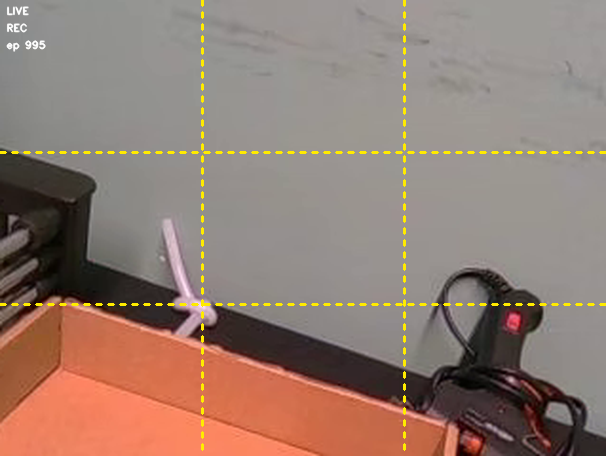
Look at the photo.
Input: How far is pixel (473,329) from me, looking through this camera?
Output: Around 16.5 in
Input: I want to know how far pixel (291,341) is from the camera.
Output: Around 17.2 in
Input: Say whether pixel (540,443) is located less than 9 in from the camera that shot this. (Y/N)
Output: N
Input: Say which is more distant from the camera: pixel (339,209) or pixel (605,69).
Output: Pixel (339,209)
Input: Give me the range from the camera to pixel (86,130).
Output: Around 18.0 in
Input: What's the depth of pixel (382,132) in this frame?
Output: Around 15.8 in
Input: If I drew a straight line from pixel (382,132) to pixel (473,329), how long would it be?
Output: Around 4.8 in
